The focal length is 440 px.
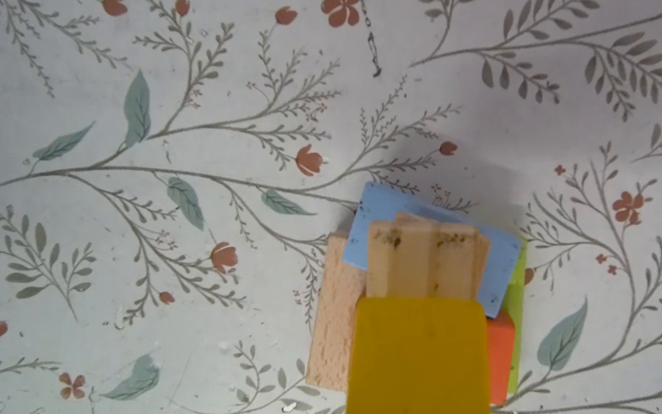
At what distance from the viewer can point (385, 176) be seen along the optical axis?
0.612 feet

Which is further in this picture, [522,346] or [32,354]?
[32,354]

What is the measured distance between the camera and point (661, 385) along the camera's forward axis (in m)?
0.169

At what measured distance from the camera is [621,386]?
173 mm

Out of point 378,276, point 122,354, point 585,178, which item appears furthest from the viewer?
point 122,354

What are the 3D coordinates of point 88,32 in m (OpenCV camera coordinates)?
(-0.096, -0.067, 0.206)

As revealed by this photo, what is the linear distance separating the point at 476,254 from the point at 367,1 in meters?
0.117

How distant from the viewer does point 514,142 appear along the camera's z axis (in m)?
0.175

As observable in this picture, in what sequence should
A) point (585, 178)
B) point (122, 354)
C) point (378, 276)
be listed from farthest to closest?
point (122, 354), point (585, 178), point (378, 276)

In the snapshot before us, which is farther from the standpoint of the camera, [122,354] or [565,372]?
[122,354]

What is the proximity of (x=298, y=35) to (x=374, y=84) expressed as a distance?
3.6cm

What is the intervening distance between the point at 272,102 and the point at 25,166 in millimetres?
108

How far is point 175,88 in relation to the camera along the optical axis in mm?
201

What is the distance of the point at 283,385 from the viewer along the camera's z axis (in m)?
0.202

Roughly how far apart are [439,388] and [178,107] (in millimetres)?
159

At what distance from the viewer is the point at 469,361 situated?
90 millimetres

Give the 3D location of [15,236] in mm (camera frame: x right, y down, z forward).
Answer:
(-131, 12, 220)

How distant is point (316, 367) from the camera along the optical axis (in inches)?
7.22

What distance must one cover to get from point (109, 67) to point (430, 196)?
0.142m

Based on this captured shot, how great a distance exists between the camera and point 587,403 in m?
0.176

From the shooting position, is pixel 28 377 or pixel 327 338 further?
pixel 28 377

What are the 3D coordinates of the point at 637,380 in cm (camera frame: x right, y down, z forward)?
(13.5, 7.2, 17.1)

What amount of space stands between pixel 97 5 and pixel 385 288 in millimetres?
169
